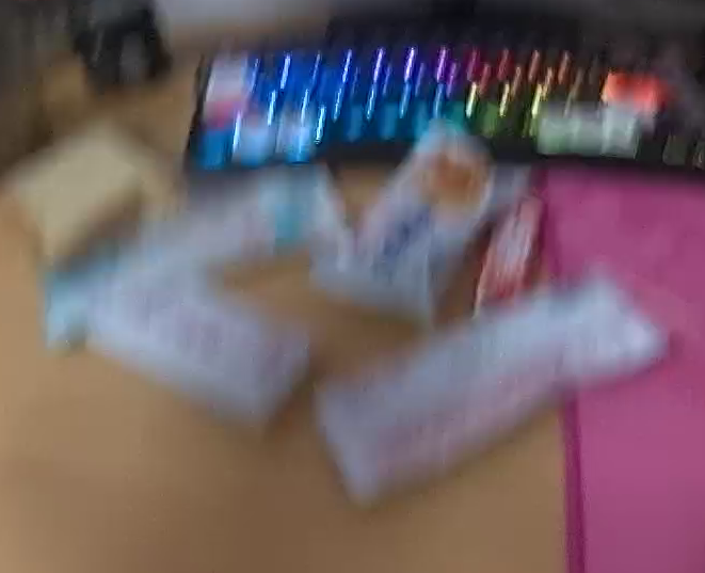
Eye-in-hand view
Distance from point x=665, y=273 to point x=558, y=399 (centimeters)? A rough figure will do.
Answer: 11
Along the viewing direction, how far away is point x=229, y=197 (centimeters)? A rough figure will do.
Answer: 35
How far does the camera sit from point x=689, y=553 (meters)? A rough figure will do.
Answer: 0.21
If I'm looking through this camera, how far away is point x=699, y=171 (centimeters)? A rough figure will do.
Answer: 34
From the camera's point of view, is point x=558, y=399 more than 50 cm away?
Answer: no
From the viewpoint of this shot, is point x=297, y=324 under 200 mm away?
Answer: no
